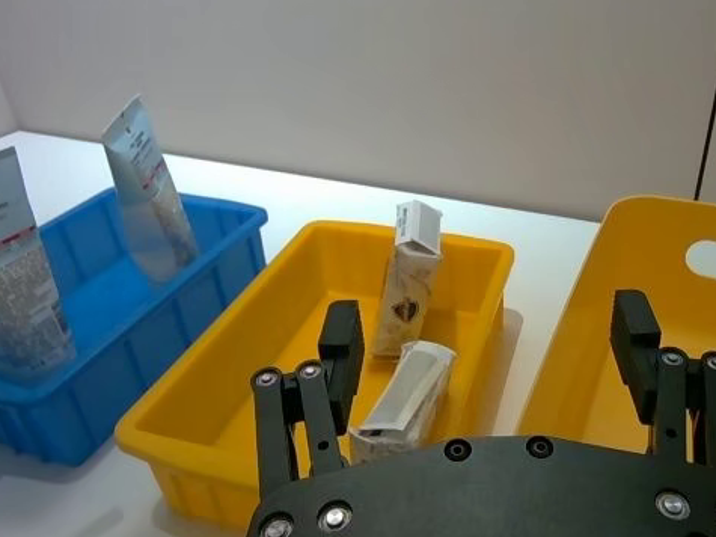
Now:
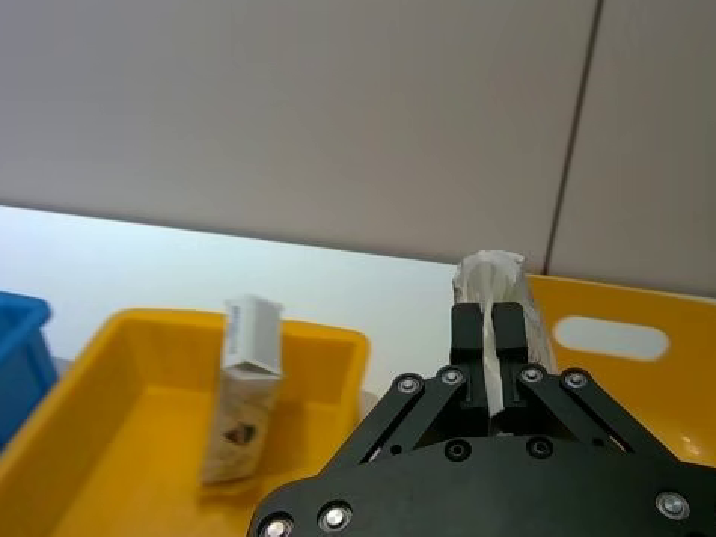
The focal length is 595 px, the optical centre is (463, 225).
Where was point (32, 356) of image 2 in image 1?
[251, 247]
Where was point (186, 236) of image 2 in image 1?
[363, 188]
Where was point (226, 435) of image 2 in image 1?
[394, 308]
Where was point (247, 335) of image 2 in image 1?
[414, 225]
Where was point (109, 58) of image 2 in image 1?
[315, 35]
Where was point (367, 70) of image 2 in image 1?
[521, 34]
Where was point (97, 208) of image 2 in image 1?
[296, 166]
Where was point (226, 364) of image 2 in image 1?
[398, 243]
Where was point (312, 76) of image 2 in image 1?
[475, 41]
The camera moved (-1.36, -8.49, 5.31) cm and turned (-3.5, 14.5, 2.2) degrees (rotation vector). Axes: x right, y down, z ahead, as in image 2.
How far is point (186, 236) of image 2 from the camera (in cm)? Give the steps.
Same point in image 1: (363, 188)
Lens distortion: small
Corrected for the turn = (363, 188) rotated by (3.5, -14.5, -2.2) degrees = (194, 154)
Parallax in y = 154 - 236 = -82 px
Pixels from centre = 154 - 225 = -71 px
Depth = (focal length × move down - pixels from centre × move ahead) / parallax = (595 × (-8.49) - (-71) × 5.31) / (-82) = (-5051.55 - (-377.01)) / (-82) = -4674.54 / (-82) = 57.0 cm
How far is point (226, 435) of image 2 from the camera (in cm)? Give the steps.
Same point in image 1: (394, 308)
Lens distortion: small
Corrected for the turn = (394, 308) rotated by (3.5, -14.5, -2.2) degrees = (237, 281)
Parallax in y = 281 - 435 = -154 px
Pixels from centre = 281 - 225 = 56 px
Depth = (focal length × move down - pixels from centre × move ahead) / parallax = (595 × (-8.49) - 56 × 5.31) / (-154) = (-5051.55 - 297.36) / (-154) = -5348.91 / (-154) = 34.7 cm
